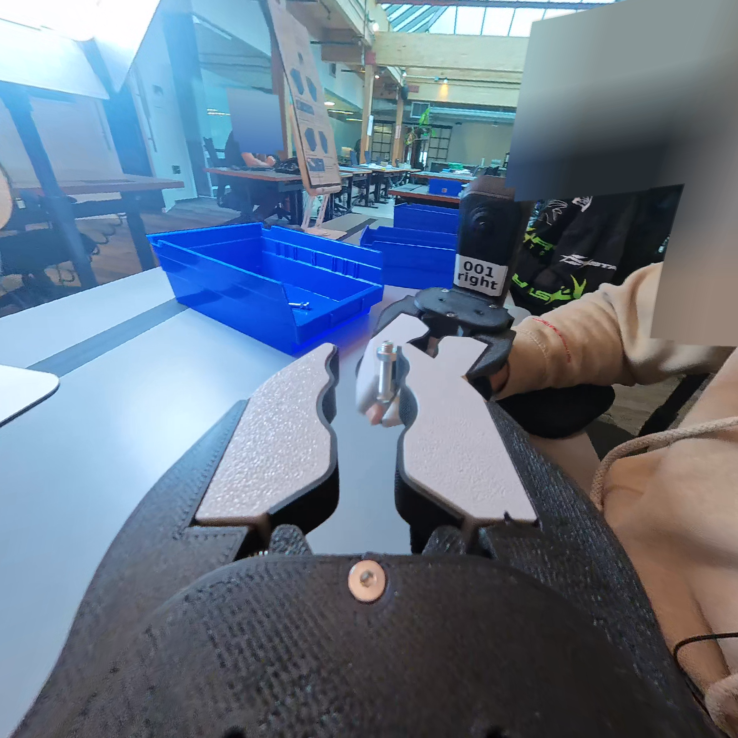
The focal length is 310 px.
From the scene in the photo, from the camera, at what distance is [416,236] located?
88.8cm

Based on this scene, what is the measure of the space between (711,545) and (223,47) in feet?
23.943

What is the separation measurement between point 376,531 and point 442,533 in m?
0.188

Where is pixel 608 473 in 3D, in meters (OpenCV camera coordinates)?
(0.206, 0.090, 0.267)

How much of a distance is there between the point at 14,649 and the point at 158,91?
666.1 centimetres

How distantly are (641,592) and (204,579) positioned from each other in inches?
2.87

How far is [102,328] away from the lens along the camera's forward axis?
425 mm

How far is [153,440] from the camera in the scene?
0.906ft

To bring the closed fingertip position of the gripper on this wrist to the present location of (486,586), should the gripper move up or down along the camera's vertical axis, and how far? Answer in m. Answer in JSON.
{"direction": "down", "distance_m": 0.043}

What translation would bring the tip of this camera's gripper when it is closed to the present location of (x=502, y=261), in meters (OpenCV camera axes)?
(0.096, -0.068, 0.076)

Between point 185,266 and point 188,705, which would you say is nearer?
point 188,705

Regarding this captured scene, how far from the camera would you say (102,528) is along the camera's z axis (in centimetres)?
21.2

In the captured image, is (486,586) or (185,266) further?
(185,266)

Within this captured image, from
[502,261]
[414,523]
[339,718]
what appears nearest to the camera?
[339,718]

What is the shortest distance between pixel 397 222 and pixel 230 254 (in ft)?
3.242

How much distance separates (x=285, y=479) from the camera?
70mm

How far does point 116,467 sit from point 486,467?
297mm

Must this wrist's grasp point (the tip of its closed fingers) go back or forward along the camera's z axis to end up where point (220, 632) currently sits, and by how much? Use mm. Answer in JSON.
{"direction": "back", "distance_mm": 100}

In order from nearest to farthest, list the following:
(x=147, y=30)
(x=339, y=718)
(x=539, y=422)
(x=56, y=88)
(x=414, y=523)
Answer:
(x=339, y=718), (x=414, y=523), (x=539, y=422), (x=147, y=30), (x=56, y=88)

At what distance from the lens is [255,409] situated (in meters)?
0.090

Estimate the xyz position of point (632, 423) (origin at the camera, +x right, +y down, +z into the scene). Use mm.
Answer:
(1188, 247, 1396)

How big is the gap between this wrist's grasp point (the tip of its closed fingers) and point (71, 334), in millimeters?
468

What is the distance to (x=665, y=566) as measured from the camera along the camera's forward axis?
0.196m

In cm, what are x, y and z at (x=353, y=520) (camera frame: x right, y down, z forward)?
(-1.1, 11.3, 23.2)

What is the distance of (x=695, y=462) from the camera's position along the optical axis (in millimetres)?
202

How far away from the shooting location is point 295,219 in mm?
3971

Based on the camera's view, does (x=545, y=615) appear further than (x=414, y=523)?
No
